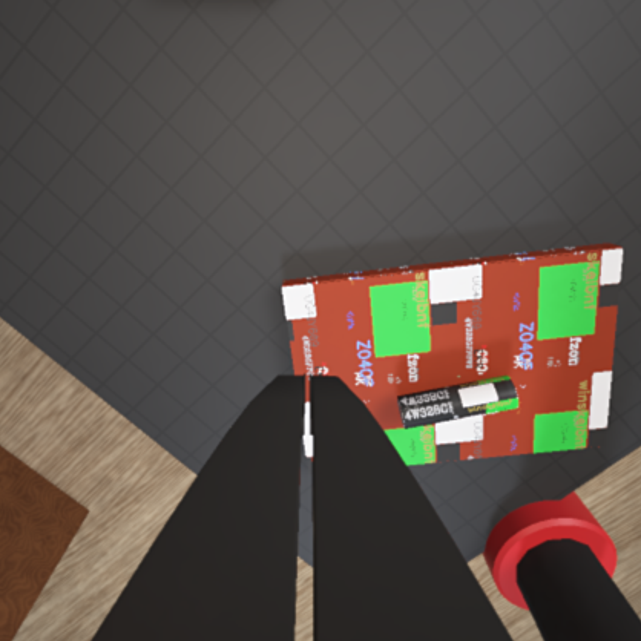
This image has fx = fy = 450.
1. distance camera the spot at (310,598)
about 169.1 cm
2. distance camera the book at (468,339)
about 28.9 cm
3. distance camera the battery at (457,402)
about 28.3 cm
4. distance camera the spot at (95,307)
about 28.8 cm
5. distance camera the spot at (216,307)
about 29.0 cm
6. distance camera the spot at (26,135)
about 24.9 cm
